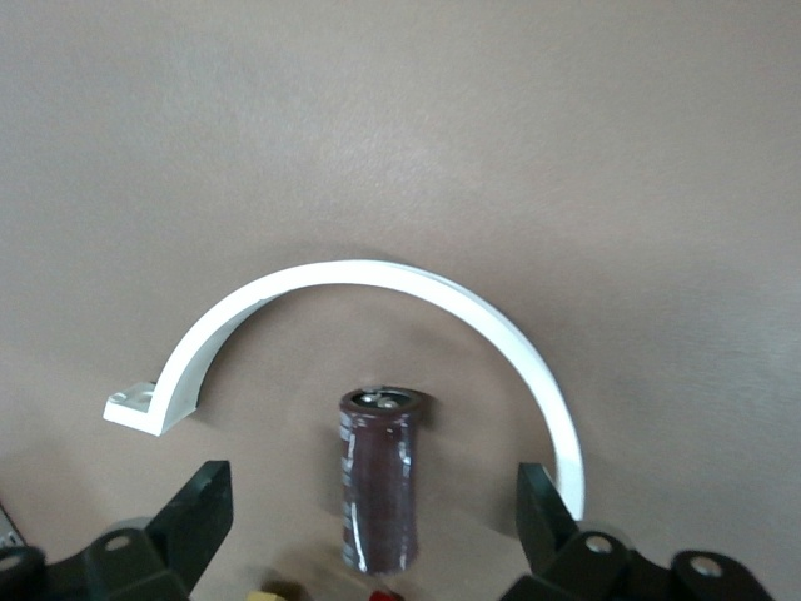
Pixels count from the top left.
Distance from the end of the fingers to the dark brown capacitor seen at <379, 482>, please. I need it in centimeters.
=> 0.4 cm
